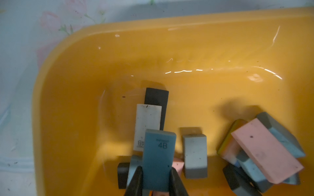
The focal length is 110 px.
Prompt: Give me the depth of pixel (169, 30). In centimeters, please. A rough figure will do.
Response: 8 cm from the camera.

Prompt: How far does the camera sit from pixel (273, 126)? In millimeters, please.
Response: I'd estimate 107 mm.

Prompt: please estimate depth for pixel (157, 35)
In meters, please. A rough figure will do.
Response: Its depth is about 0.08 m.

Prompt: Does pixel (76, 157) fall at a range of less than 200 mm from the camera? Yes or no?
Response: Yes

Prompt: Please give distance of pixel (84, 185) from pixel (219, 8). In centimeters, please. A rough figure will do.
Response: I get 23 cm.

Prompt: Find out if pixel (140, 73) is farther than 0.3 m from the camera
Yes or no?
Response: No

